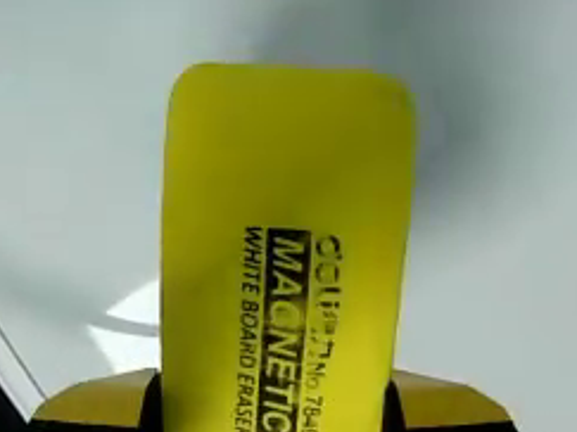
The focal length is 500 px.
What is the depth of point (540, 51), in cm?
18.0
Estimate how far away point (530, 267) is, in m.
0.183
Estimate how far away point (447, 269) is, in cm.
18.2
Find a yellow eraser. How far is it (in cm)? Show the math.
Pixel: (288, 160)
Edge pixels: (163, 299), (397, 310)
Size in pixels = √((397 - 163)² + (310 - 299)²) = 234 px
Physical size ≈ 4.3 cm
Distance from the camera = focal length × physical size / size in pixels = 500 × 4.3 / 234 = 9.2 cm
